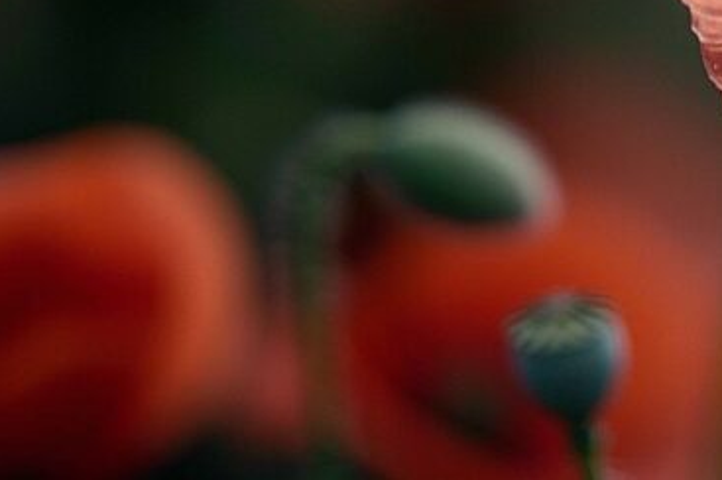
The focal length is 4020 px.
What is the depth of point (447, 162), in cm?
32.3
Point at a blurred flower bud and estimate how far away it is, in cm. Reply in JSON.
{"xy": [461, 164], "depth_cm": 32.2}
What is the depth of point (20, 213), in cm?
35.7
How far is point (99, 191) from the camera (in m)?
0.36
